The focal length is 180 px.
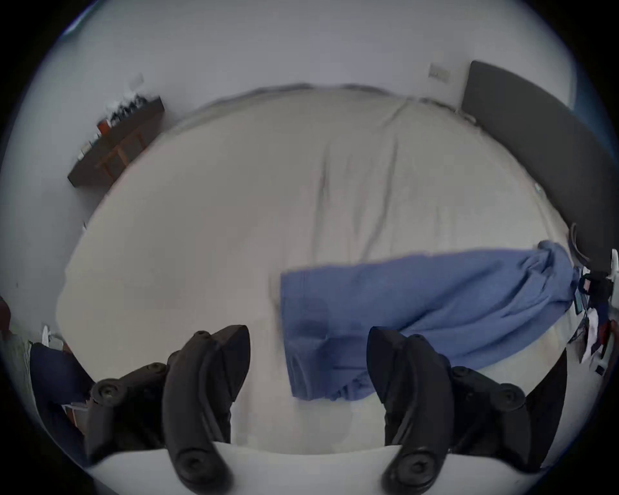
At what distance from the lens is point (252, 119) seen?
521 millimetres

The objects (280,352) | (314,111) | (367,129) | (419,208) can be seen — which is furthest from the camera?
(314,111)

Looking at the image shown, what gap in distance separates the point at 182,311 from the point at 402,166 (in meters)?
0.448

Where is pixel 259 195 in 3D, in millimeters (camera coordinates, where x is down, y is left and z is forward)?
(-87, 83, 287)

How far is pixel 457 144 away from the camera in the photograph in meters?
0.426

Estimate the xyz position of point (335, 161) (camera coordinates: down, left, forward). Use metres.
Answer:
(-0.168, -0.050, 0.329)

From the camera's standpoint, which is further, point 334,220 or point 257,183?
point 257,183

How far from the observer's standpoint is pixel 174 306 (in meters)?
0.192

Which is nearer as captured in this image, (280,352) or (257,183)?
(280,352)

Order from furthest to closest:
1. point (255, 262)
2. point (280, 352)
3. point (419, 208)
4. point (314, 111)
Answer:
point (314, 111) → point (419, 208) → point (255, 262) → point (280, 352)

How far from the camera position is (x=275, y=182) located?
30.1 centimetres

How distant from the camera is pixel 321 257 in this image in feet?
0.723

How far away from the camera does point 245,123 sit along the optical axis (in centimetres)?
50.2

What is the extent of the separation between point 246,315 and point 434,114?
3.710 ft

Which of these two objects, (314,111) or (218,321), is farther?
(314,111)

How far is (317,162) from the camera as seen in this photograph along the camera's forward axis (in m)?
0.330

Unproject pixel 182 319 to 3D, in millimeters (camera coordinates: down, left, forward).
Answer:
(90, 160, 183)

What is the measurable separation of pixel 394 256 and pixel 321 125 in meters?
0.426

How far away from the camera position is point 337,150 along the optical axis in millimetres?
354

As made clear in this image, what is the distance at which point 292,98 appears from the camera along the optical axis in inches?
26.34

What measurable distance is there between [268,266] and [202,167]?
0.331 metres

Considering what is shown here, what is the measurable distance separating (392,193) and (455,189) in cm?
16.3

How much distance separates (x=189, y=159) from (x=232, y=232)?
0.351 metres
